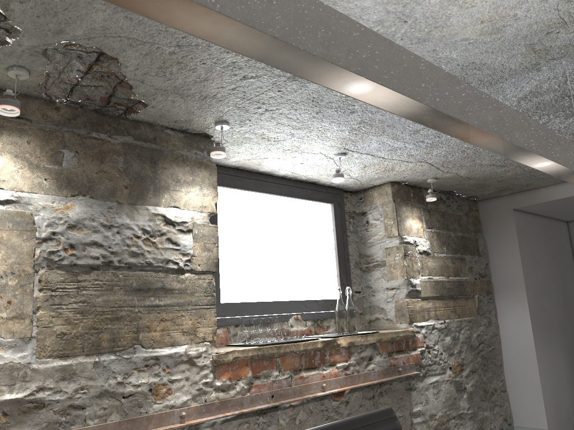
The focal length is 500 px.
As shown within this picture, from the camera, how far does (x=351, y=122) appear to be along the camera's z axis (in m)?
2.51

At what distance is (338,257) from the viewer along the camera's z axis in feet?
12.0

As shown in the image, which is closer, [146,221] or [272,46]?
[272,46]

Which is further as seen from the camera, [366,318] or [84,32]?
[366,318]

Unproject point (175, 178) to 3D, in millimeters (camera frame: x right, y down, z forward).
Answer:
(-539, -174, 2395)

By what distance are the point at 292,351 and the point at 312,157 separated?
1.15 meters

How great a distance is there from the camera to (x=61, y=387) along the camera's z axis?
6.13ft

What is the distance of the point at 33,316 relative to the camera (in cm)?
186

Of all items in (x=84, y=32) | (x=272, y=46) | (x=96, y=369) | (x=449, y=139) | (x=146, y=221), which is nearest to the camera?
(x=272, y=46)

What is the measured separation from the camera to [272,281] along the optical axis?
10.5ft

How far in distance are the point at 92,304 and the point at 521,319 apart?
11.9 ft

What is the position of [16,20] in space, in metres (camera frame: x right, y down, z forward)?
(-0.83, -0.60, 1.52)

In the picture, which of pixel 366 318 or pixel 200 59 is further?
pixel 366 318

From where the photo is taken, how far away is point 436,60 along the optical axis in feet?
6.37

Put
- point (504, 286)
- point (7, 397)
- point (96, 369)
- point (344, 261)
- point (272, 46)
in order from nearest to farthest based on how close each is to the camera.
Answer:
point (272, 46) → point (7, 397) → point (96, 369) → point (344, 261) → point (504, 286)

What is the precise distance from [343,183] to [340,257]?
0.55 m

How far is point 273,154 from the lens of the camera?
9.62 ft

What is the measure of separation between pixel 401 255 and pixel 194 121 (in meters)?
1.92

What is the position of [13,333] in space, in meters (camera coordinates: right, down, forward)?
(-0.99, 0.43, 1.80)

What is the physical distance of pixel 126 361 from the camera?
2060mm

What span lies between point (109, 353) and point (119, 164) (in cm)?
81

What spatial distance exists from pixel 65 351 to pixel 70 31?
1167 mm

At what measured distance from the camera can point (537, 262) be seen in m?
4.54
